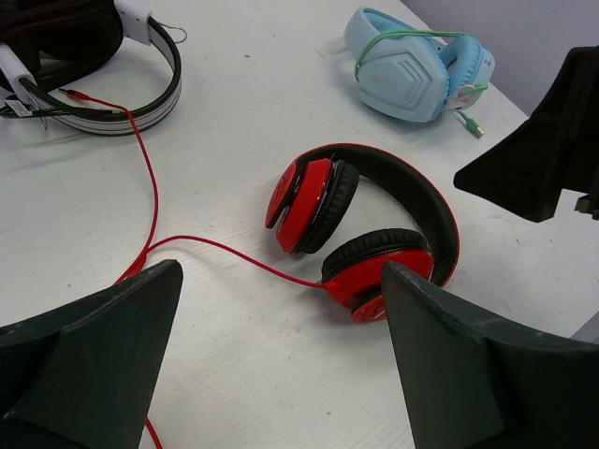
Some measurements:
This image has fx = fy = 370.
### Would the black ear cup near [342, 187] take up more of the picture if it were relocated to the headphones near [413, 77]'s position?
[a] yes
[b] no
b

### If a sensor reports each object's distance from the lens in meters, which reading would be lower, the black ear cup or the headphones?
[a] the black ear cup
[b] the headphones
a

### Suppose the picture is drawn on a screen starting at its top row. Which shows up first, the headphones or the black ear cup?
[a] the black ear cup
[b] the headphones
b

